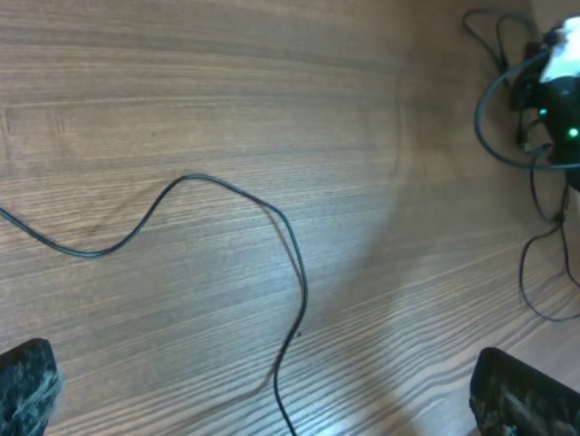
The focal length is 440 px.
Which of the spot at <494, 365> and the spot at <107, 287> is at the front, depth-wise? spot at <494, 365>
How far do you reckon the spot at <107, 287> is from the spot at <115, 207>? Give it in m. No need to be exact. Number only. 0.06
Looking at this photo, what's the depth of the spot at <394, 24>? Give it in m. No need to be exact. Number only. 0.58
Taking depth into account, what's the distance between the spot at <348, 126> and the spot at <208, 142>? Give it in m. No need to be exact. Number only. 0.18
